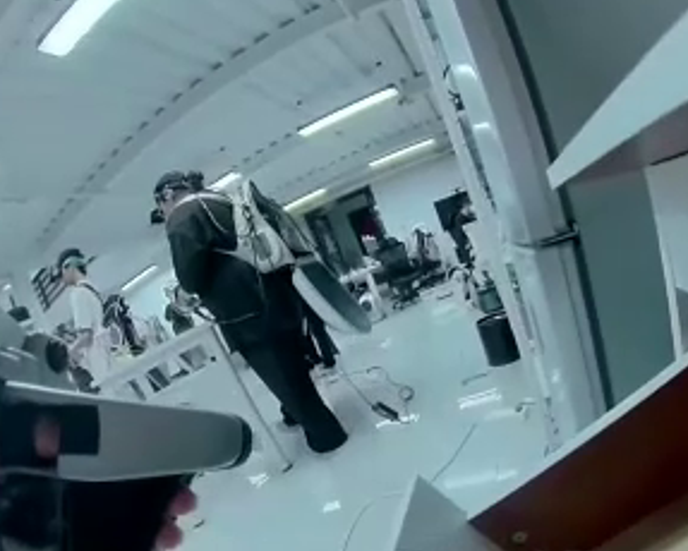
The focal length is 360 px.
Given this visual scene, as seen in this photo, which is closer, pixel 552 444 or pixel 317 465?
pixel 552 444

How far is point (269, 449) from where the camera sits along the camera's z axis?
1.788 metres

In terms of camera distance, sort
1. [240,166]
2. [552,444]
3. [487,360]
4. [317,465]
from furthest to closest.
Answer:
[240,166]
[487,360]
[317,465]
[552,444]

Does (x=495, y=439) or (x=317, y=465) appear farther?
(x=317, y=465)

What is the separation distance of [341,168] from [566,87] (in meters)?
4.394

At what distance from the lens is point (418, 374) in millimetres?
2159

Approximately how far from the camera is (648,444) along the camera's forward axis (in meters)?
0.166

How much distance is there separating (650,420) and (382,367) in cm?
250.9

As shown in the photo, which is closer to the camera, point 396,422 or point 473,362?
point 396,422

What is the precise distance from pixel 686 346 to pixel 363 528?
115.2cm

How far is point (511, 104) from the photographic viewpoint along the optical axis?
36.9 centimetres

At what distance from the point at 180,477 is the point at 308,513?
1.341 metres

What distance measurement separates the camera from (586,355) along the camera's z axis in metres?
0.366

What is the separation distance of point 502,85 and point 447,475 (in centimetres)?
111.8

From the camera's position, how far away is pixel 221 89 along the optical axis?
11.195 ft

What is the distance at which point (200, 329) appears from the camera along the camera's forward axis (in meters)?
1.727

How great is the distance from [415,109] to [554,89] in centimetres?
432.2

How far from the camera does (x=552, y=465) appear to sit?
196mm

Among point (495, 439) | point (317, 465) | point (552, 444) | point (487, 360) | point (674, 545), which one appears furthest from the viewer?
point (487, 360)

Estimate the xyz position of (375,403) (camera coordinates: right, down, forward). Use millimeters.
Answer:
(151, 719, 2011)

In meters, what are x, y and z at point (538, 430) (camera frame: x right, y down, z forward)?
(0.639, 0.512, 1.028)

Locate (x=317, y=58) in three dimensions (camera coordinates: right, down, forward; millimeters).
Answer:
(-338, -1997, 3470)

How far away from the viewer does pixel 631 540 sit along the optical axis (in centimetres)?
16.2
